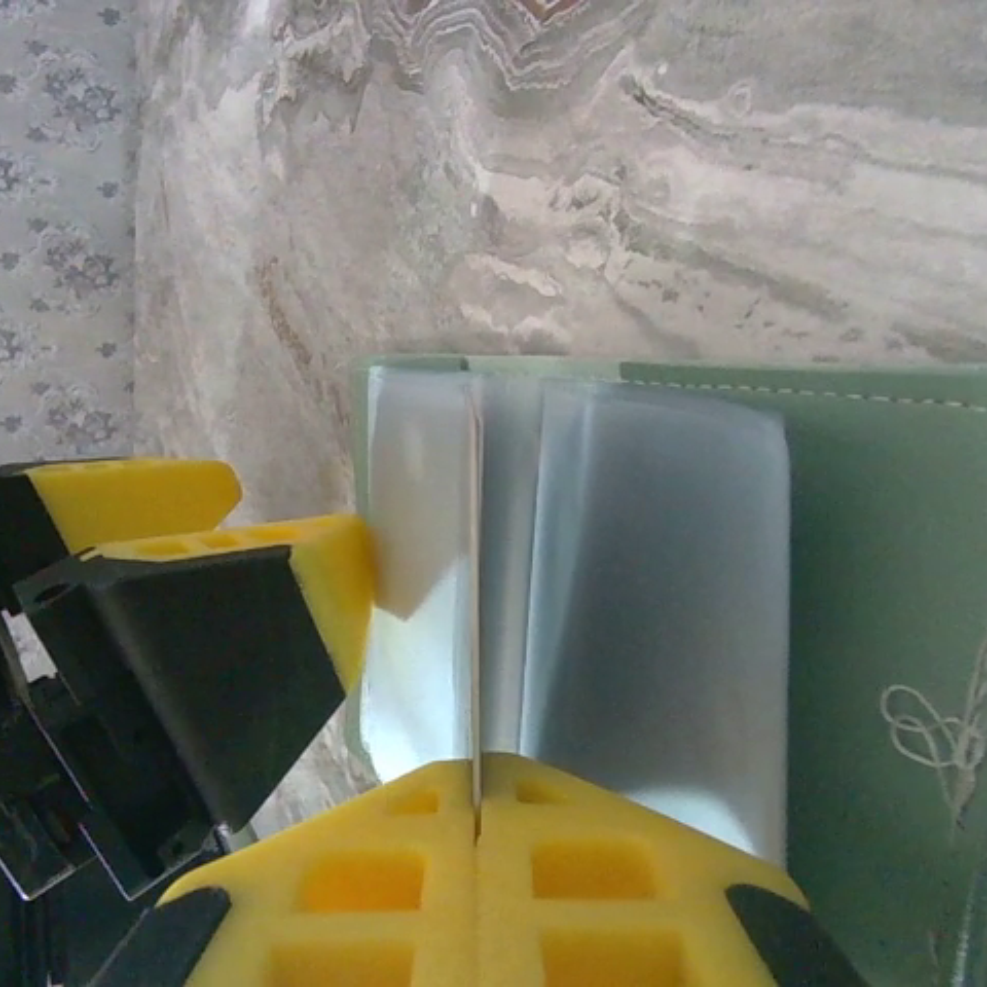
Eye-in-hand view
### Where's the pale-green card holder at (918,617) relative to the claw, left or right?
Right.

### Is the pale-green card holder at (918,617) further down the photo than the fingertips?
No.

